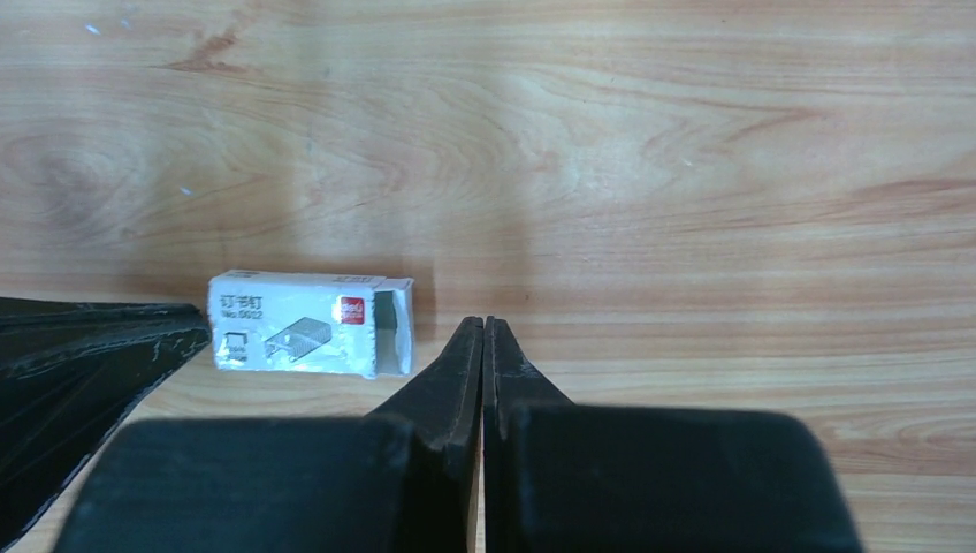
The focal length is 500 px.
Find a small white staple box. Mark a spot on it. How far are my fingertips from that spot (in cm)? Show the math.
Where the fingertips would meet: pixel (463, 333), depth ≈ 14.9 cm
Small white staple box: pixel (296, 322), depth ≈ 15.5 cm
Ahead = object depth - fingertip depth = 15.5 - 14.9 = 0.6 cm
Right of the fingertips ≈ -5.3 cm
Down from the fingertips ≈ -0.3 cm
Distance = sqrt(ahead^2 + right^2 + down^2) = sqrt(0.6^2 + (-5.3)^2 + (-0.3)^2) = 5.3 cm
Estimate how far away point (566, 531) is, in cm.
3.0
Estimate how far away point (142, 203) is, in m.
0.166
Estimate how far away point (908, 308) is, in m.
0.168
